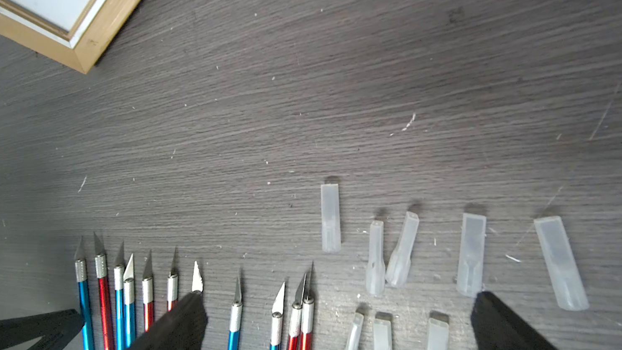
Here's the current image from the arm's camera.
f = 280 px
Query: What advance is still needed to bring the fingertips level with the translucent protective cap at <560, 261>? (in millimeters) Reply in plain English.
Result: The axial distance from the jaws to the translucent protective cap at <560, 261> is 41 mm.
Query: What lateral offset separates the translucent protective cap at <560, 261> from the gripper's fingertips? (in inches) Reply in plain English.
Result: To line the gripper up with the translucent protective cap at <560, 261>, it needs to move 4.3 in right.
